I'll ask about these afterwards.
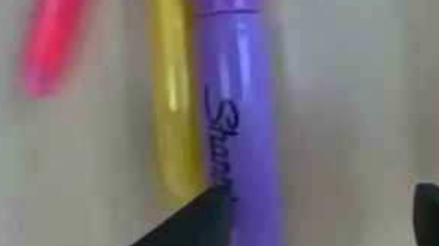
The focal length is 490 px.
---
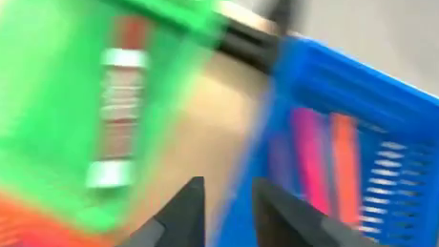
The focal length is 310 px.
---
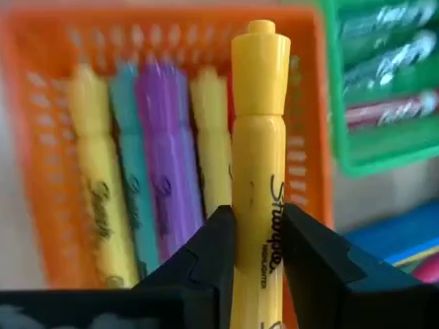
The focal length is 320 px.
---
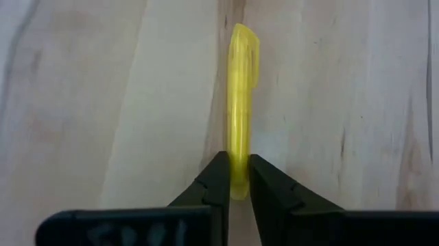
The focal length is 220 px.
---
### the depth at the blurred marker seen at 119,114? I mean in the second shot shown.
20.0cm.

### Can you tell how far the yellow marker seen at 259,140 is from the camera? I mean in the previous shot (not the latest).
9.0cm.

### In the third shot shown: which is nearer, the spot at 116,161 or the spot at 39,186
The spot at 39,186.

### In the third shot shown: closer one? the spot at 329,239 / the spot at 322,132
The spot at 329,239.

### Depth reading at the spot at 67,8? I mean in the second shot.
22.9cm.

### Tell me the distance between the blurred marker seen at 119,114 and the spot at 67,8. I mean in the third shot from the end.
9.8cm.

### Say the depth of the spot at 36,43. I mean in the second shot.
22.1cm.

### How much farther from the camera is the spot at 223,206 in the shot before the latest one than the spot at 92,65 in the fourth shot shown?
2.1cm.

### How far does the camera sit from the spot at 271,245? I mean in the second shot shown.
8.6cm.

